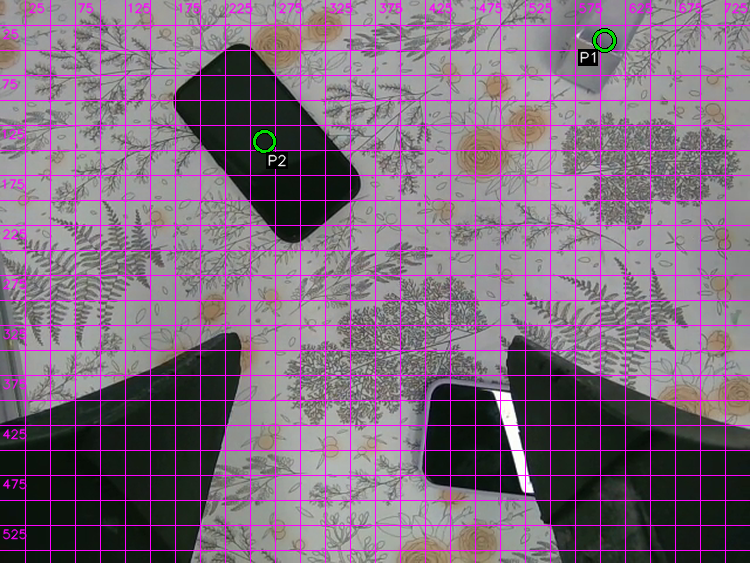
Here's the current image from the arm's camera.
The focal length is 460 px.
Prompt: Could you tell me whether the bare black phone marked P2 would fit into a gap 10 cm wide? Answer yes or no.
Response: Yes.

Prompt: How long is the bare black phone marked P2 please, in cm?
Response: 15 cm.

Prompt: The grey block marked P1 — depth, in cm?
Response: 30 cm.

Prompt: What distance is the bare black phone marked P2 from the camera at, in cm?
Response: 34 cm.

